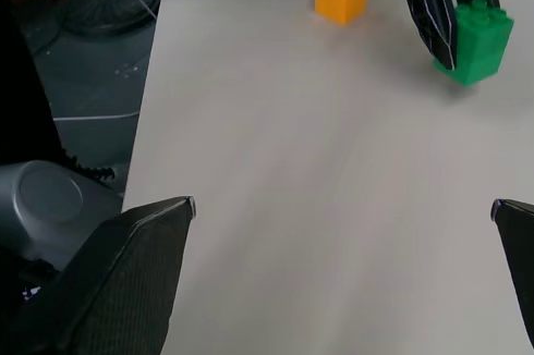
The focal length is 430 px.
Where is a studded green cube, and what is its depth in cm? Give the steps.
Location: (484, 27)
Edges: (460, 81), (489, 8)
Size in the image = √((489 - 460)² + (81 - 8)²) = 79 px
Actual size ≈ 4.9 cm
Depth = focal length × actual size / size in the image = 430 × 4.9 / 79 = 26.7 cm
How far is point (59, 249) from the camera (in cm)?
37.9
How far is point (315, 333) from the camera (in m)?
0.214
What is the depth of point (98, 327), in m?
0.059
